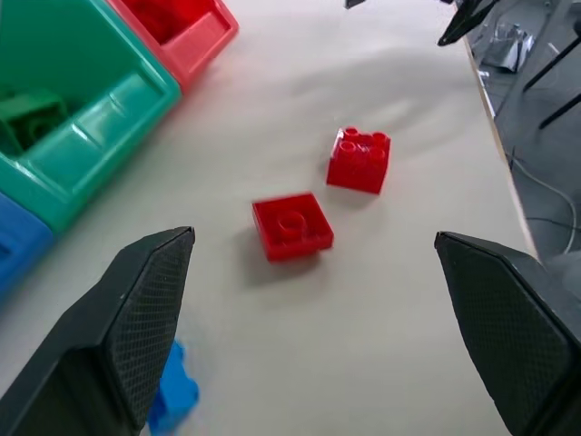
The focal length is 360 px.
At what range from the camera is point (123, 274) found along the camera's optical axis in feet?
0.226

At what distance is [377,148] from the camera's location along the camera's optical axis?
0.205m

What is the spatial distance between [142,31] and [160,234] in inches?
6.94

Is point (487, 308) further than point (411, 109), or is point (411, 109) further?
point (411, 109)

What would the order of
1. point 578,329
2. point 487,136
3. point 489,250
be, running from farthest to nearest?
point 487,136 → point 489,250 → point 578,329

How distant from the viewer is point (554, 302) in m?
0.063

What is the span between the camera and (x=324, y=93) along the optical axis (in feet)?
0.971

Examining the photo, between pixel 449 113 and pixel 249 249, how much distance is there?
20.6cm

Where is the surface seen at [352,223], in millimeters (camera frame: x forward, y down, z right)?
(194, 2, 34)

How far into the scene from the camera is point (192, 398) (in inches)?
4.58

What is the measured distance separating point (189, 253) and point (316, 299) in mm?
76

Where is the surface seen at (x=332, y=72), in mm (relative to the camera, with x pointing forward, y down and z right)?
(325, -134, 39)

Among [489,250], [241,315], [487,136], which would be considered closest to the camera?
[489,250]

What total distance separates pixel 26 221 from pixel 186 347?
77 mm

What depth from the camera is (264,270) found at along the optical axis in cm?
17.0

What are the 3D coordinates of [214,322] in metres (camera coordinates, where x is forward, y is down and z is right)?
(0.150, 0.043, -0.032)

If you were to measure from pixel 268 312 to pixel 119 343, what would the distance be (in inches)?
3.88

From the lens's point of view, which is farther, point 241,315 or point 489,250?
point 241,315

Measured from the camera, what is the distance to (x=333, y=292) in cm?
16.3

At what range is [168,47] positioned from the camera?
0.224 meters

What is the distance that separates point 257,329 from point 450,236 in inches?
3.45

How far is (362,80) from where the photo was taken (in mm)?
315

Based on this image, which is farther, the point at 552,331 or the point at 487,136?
the point at 487,136
